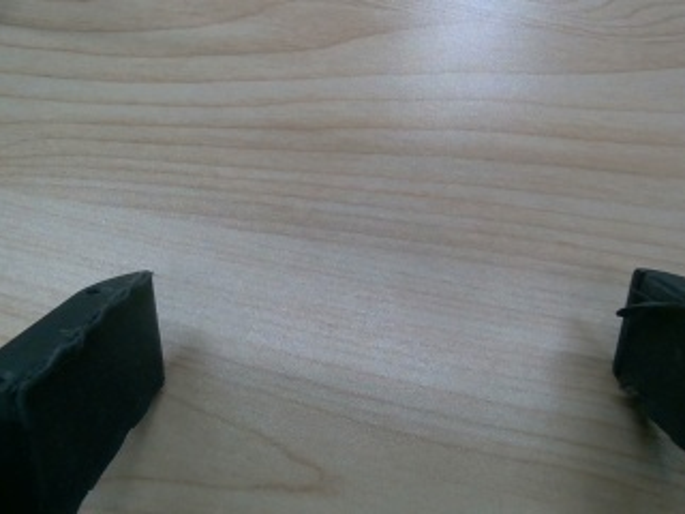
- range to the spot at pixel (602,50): 15 centimeters
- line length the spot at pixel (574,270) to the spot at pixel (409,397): 5 centimeters
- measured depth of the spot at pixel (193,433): 9 centimeters
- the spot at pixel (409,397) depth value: 10 centimeters
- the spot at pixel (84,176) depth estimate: 12 centimeters
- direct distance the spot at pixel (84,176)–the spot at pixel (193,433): 8 centimeters
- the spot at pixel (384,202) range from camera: 12 centimeters
